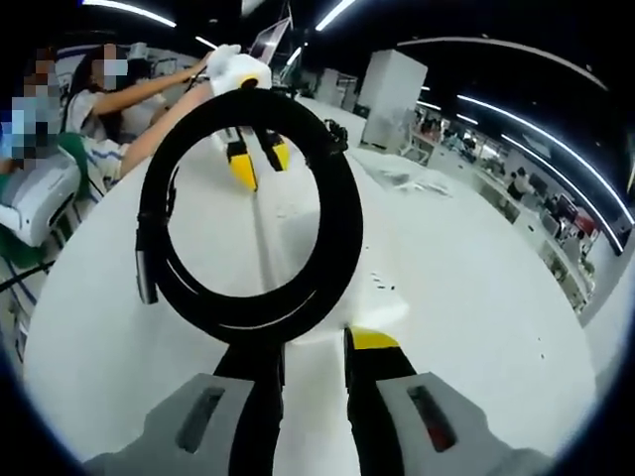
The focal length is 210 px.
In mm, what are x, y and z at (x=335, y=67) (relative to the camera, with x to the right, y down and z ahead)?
(504, -4209, 3930)

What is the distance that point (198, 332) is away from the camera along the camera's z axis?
11.6 cm

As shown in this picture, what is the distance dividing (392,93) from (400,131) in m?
1.155

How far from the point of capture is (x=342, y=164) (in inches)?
3.09

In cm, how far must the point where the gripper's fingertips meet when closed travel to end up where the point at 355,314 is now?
1.6

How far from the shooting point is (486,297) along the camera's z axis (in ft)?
0.683

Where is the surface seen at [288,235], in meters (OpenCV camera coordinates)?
(-0.024, -0.002, 0.184)

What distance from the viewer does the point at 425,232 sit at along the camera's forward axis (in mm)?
294

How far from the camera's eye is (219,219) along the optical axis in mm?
209

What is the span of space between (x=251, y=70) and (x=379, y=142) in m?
4.540

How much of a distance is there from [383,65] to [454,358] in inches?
198.92

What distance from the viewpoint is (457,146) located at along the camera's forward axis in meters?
3.332

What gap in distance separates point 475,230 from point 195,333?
520 mm

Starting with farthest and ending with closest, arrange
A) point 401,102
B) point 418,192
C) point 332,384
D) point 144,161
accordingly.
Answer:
point 401,102, point 418,192, point 144,161, point 332,384

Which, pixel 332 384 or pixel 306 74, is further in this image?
pixel 306 74

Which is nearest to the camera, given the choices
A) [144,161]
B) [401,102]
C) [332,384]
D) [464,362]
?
[332,384]

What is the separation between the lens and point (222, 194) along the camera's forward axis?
0.812 feet

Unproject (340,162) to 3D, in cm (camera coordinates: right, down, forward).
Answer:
(1.0, -3.0, 7.8)

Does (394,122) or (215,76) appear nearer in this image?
(215,76)

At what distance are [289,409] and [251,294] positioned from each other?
89mm

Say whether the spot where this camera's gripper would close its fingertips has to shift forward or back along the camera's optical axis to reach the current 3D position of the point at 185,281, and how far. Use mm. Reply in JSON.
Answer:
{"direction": "back", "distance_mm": 46}

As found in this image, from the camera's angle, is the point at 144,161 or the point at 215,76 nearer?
the point at 215,76

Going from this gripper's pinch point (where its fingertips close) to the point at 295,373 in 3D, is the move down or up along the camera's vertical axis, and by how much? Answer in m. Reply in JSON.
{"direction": "down", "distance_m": 0.030}

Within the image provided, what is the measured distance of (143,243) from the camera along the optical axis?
0.222ft

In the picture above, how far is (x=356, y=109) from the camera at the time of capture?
163.87 inches

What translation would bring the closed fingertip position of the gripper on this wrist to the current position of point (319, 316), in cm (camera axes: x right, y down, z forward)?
(-0.9, -2.2, -4.2)

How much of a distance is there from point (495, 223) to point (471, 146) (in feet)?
15.895
